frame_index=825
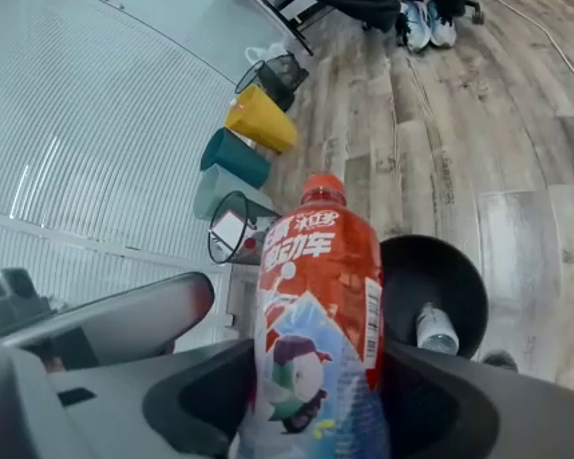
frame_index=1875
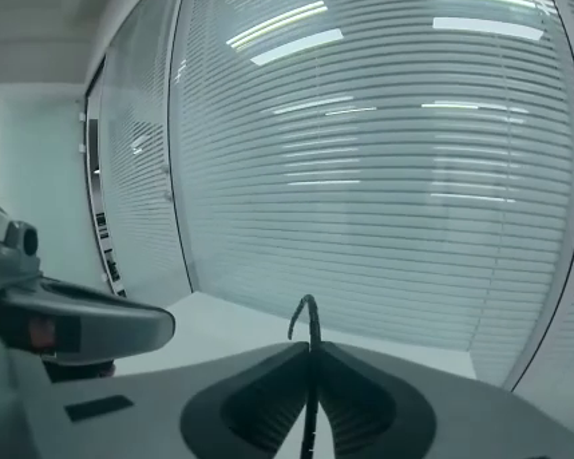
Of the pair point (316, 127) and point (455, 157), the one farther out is point (316, 127).
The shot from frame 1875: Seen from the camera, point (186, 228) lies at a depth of 69.5cm.
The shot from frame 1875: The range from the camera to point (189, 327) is 44.6cm.
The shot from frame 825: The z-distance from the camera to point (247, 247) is 57.5cm.
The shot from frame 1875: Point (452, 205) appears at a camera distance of 28.5cm.
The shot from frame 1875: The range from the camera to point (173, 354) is 35.8cm.
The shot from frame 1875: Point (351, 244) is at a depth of 40.6cm.
